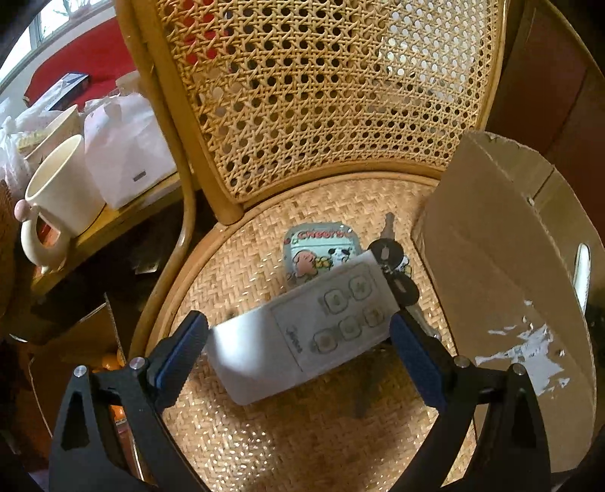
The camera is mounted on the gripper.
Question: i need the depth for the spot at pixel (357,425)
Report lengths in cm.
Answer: Around 11.3 centimetres

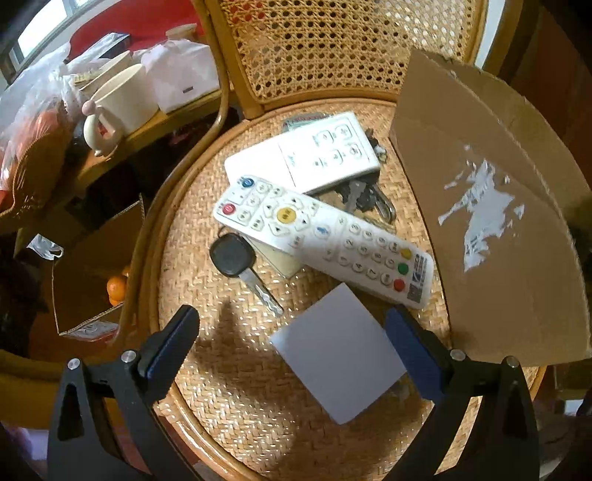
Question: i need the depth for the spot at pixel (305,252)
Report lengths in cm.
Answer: Around 12.9 centimetres

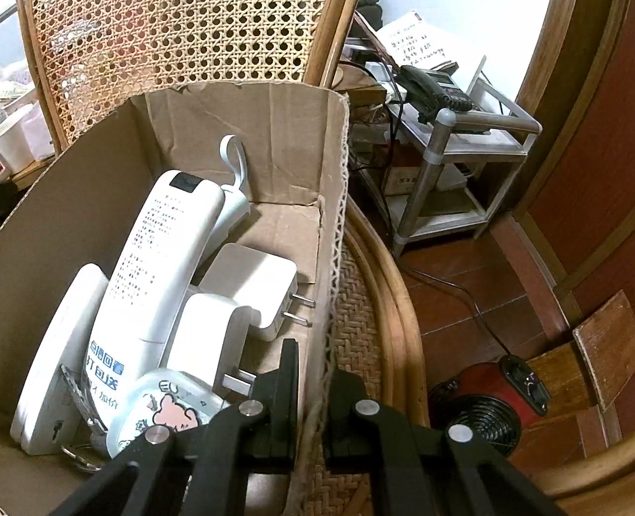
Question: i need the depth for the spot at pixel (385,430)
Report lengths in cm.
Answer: Around 6.5 centimetres

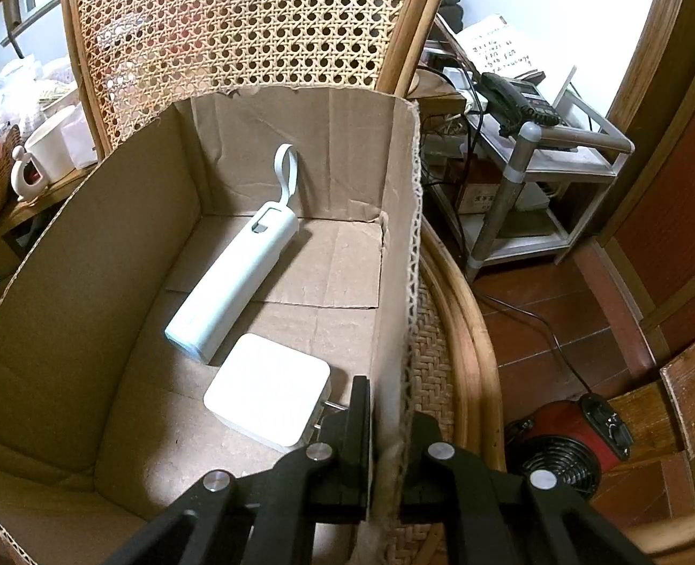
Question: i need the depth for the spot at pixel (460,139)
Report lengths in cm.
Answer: Around 70.7 centimetres

